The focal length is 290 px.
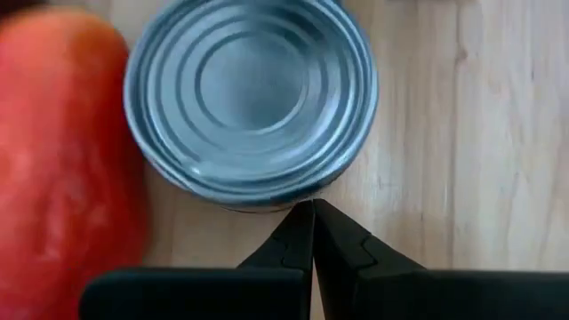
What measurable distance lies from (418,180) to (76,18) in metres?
0.15

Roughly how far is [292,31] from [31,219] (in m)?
0.10

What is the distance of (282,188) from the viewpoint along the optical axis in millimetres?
89

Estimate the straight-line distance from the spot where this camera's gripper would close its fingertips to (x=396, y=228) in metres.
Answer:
0.04

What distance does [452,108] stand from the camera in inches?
5.04

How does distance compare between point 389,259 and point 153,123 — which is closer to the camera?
point 389,259

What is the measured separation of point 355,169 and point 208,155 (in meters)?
0.07

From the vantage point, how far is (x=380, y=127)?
12.9cm

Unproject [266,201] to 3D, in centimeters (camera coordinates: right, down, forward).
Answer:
(-0.6, 1.2, 8.9)

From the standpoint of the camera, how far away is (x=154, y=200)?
12.8cm

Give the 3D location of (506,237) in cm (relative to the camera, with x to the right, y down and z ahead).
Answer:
(9.3, 3.2, 12.1)

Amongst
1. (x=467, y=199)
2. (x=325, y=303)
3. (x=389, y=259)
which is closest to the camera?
(x=389, y=259)

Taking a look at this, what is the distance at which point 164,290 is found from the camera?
3.5 cm

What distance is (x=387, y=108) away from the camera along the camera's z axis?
12.9 centimetres

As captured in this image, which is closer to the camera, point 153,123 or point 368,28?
point 153,123

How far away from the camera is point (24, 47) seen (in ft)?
0.30

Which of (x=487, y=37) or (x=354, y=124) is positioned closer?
(x=354, y=124)

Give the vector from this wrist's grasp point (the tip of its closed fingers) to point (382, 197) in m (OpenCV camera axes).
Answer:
(0.032, -0.003, 0.016)

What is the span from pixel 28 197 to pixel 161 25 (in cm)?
6.5

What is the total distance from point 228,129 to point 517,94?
0.13m

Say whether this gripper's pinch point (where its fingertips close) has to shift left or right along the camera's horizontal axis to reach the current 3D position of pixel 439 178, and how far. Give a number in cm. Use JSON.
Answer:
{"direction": "right", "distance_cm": 5.6}

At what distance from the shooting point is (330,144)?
0.301ft

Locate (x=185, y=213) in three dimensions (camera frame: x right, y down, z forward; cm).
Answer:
(-4.4, 2.3, 12.6)

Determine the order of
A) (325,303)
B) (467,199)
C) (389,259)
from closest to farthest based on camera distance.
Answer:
(389,259)
(325,303)
(467,199)

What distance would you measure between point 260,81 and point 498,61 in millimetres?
111

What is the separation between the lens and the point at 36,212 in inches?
3.22

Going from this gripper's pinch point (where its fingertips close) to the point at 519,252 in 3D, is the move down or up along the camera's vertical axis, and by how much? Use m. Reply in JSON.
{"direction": "down", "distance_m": 0.019}
